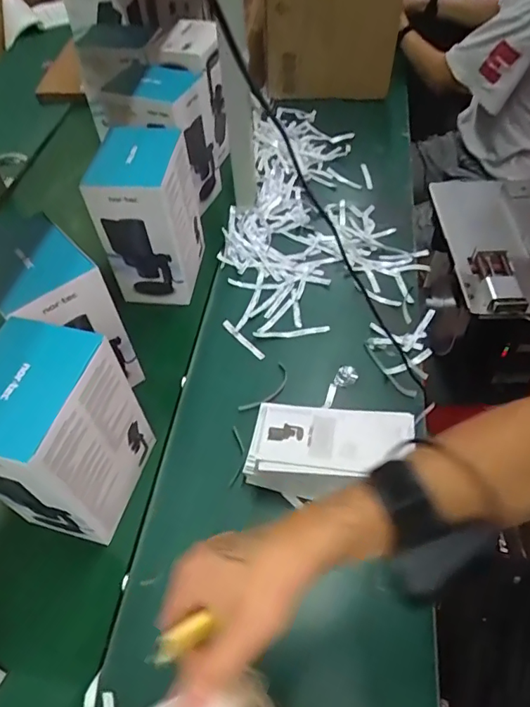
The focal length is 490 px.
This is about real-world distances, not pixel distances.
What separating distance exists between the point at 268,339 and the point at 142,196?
0.277m

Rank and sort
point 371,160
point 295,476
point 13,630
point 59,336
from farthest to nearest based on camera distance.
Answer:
point 371,160 > point 13,630 > point 295,476 > point 59,336

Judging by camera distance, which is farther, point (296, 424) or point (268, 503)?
point (268, 503)

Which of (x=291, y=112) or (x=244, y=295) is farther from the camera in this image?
(x=291, y=112)

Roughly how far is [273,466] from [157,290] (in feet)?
1.247

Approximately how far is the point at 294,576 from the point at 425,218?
1.046 meters

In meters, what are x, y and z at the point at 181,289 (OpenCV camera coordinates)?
(-0.137, -0.105, 0.805)

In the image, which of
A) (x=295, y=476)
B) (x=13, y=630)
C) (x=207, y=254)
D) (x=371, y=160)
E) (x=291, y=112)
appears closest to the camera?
(x=295, y=476)

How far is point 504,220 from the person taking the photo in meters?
0.907

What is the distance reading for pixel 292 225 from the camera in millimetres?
931

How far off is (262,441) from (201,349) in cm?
21.7

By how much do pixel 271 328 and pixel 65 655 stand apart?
21.71 inches

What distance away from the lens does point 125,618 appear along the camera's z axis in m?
0.554

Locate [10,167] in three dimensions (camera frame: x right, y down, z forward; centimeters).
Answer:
(-55.2, -40.3, 107.1)

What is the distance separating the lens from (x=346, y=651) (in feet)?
1.702

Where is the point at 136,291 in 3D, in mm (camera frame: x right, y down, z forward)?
(-215, -103, 822)

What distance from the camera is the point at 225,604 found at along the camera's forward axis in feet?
1.021

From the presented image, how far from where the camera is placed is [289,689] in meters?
0.500

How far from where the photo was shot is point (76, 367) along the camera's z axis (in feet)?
1.589

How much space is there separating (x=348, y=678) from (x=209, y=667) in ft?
0.947

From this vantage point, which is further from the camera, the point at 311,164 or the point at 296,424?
the point at 311,164

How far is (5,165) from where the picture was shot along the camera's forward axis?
3.524 ft

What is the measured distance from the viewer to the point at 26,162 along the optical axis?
106.3 centimetres
